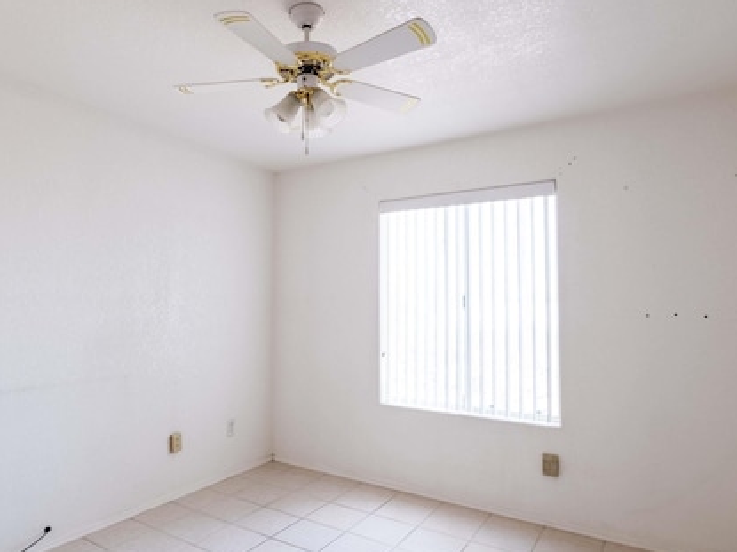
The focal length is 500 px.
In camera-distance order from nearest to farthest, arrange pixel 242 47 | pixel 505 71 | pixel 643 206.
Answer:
1. pixel 242 47
2. pixel 505 71
3. pixel 643 206

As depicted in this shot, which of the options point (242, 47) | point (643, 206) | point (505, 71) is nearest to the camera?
point (242, 47)

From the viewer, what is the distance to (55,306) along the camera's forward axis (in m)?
2.56

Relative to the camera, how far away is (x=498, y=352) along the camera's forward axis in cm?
337

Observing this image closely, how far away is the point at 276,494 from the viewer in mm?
3426

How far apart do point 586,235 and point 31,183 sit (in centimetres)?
317

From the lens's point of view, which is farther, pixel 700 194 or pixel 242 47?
pixel 700 194

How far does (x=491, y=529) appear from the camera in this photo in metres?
3.08

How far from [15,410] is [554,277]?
10.3 ft

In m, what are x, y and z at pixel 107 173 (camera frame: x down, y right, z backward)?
(-0.63, -1.59, -2.86)

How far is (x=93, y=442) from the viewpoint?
2.75 m

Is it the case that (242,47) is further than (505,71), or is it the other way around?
(505,71)

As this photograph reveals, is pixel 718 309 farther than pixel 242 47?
Yes

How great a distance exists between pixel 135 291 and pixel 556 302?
2.63 metres

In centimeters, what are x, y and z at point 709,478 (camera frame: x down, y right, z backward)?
(105, 174, -282)

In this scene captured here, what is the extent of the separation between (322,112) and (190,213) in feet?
5.89

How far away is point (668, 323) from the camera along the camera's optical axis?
116 inches

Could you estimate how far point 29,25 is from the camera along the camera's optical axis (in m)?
1.91

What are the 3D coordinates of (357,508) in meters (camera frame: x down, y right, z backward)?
(1.52, -0.09, -3.28)

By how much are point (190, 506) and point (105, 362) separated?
1114 mm

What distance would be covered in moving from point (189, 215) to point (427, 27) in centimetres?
241

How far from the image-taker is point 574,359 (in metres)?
3.15

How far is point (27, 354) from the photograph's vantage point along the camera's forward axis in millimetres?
2425
